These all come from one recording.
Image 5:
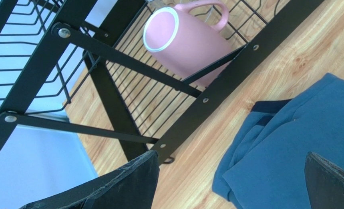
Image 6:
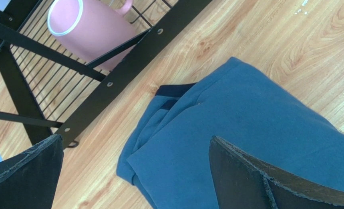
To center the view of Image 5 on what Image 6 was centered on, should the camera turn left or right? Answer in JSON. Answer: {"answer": "right"}
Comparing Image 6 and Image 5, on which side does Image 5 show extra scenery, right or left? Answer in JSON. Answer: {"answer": "left"}
